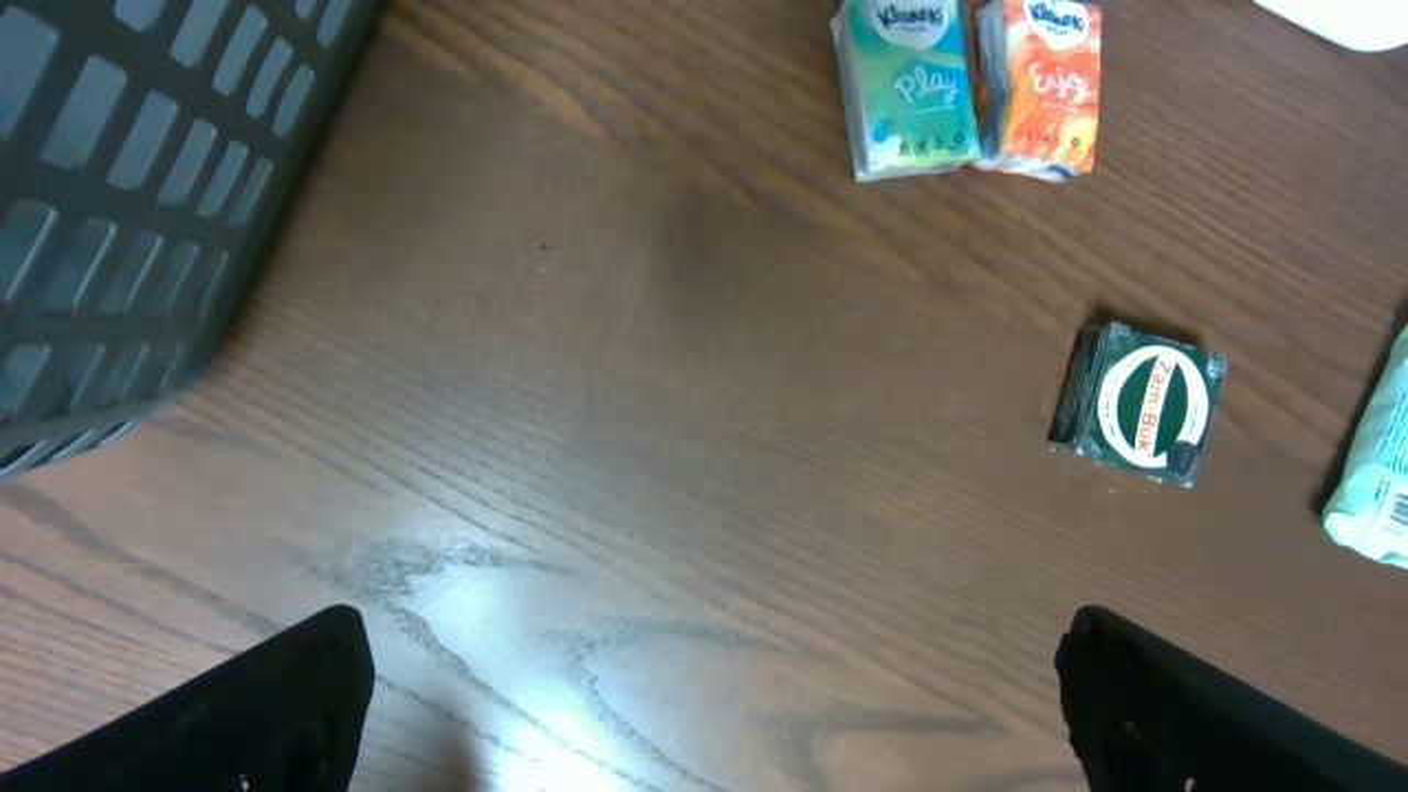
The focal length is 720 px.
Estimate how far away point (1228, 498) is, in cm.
35.7
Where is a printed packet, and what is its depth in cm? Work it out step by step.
Position in the image: (1039, 34)
Edge pixels: (986, 91), (1098, 91)
Apparent size = 1098 - 986 = 112 px
True size ≈ 5.1 cm
Distance = focal length × true size / apparent size = 720 × 5.1 / 112 = 32.8 cm
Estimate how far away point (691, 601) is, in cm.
32.7
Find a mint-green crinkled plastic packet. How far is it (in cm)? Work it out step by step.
Position in the image: (903, 45)
Edge pixels: (843, 93), (969, 75)
Apparent size = √((969 - 843)² + (93 - 75)²) = 127 px
True size ≈ 5.4 cm
Distance = focal length × true size / apparent size = 720 × 5.4 / 127 = 30.6 cm
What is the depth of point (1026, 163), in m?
0.311
